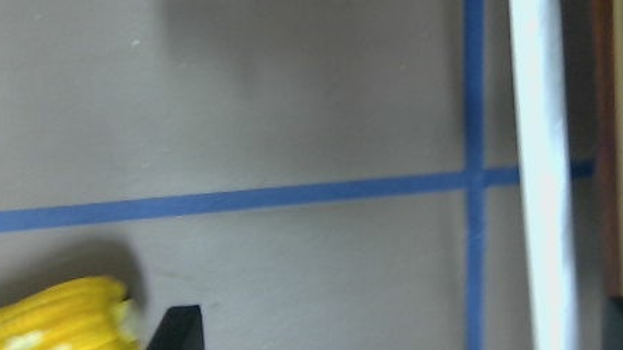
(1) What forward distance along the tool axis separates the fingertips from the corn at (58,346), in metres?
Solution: 0.095
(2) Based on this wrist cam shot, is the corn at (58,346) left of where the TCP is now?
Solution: Yes
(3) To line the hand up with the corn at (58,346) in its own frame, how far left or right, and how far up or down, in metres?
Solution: left by 0.129 and down by 0.060
